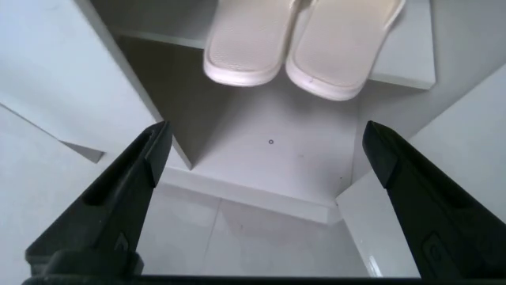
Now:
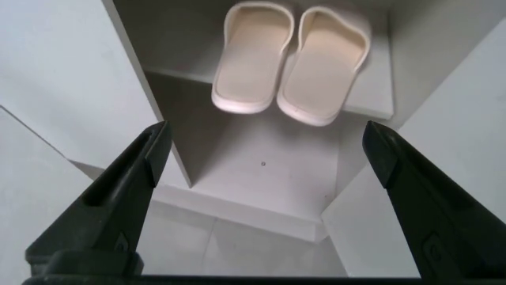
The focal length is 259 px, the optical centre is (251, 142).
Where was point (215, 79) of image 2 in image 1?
[207, 44]
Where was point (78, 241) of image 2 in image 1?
on the gripper
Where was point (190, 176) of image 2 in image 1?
[190, 158]
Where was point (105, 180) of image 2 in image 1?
on the gripper
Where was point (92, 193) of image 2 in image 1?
on the gripper
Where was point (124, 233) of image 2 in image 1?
on the gripper
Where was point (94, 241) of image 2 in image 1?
on the gripper
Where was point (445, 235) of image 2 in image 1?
on the gripper
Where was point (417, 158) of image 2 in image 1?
on the gripper
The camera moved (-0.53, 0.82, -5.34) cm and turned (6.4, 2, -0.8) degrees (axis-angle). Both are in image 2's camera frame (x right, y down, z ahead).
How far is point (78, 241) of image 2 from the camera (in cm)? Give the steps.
In image 1: it moves with the camera, so can't triangulate
Depth: about 6.2 cm
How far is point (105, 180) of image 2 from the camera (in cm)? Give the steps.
In image 1: it moves with the camera, so can't triangulate
Depth: about 8.1 cm
